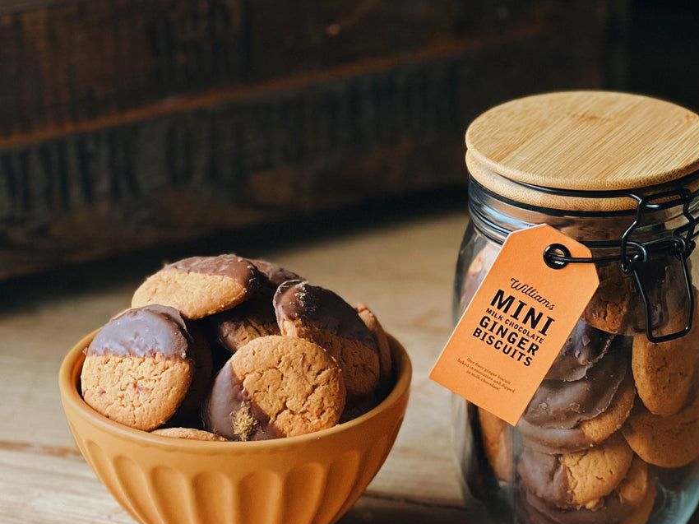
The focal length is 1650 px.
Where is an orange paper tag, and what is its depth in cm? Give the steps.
Pixel: (516, 323)
Opposite edges: (470, 401), (566, 236)
Apparent size = √((566 − 470)² + (401 − 236)²) = 191 px
True size ≈ 7.1 cm
Depth = focal length × true size / apparent size = 1650 × 7.1 / 191 = 61.3 cm
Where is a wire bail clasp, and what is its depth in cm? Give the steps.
Pixel: (660, 248)
Opposite edges: (660, 193), (662, 341)
Apparent size = √((662 − 660)² + (341 − 193)²) = 148 px
True size ≈ 5.4 cm
Depth = focal length × true size / apparent size = 1650 × 5.4 / 148 = 60.2 cm
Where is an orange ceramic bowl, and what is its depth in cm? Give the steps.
Pixel: (237, 481)
Opposite edges: (96, 474), (368, 484)
Apparent size = √((368 − 96)² + (484 − 474)²) = 272 px
True size ≈ 10.1 cm
Depth = focal length × true size / apparent size = 1650 × 10.1 / 272 = 61.3 cm
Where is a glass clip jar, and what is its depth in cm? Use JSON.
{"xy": [622, 340], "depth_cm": 61.5}
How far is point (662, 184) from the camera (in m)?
0.595
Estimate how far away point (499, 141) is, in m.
0.624
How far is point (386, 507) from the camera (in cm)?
70.4
